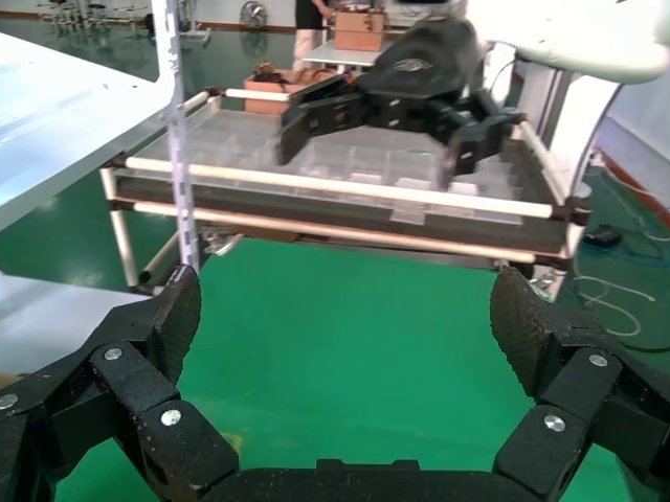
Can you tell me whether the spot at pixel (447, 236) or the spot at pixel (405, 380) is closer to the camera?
The spot at pixel (405, 380)
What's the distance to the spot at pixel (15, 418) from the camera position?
8.6 centimetres
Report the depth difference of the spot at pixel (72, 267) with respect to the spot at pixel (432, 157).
86.6 centimetres
